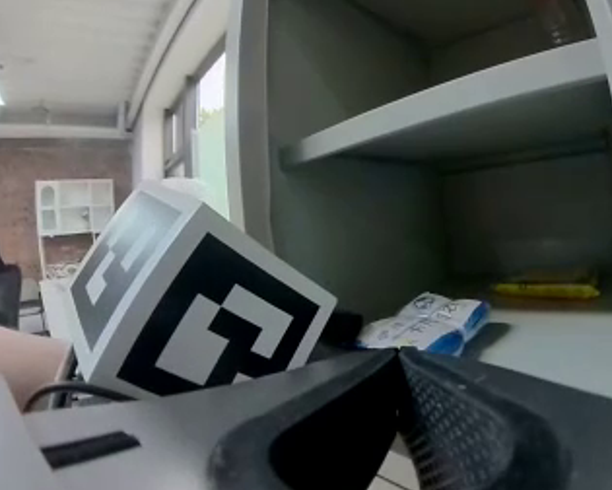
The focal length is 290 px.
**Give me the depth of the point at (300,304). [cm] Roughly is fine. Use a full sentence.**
The point at (300,304) sits 12 cm from the camera.

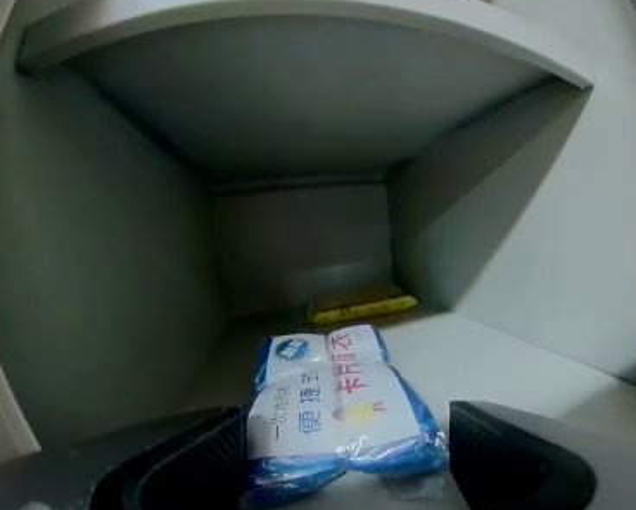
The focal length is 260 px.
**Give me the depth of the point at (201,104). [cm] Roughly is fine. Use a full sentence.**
The point at (201,104) sits 16 cm from the camera.

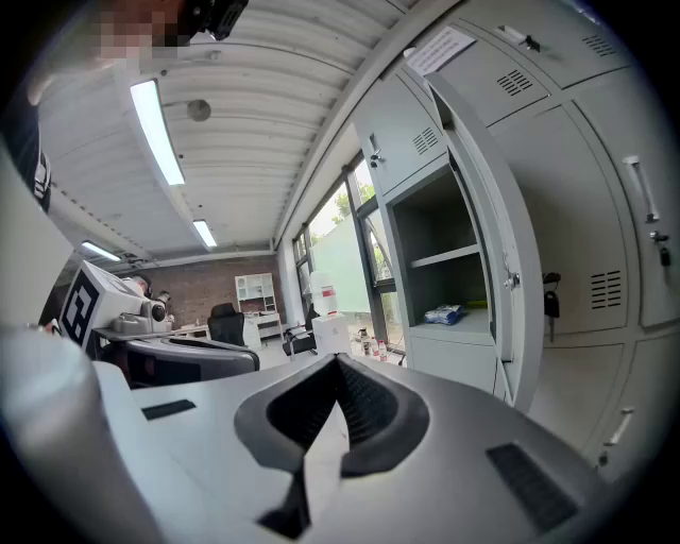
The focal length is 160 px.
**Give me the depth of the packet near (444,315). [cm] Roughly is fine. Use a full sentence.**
The packet near (444,315) sits 42 cm from the camera.

